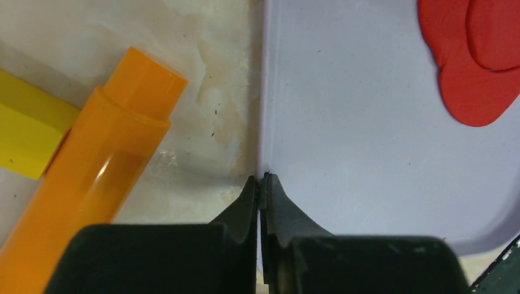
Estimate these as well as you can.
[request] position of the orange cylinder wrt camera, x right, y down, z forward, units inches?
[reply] (-2.1, -0.3, 3.9)
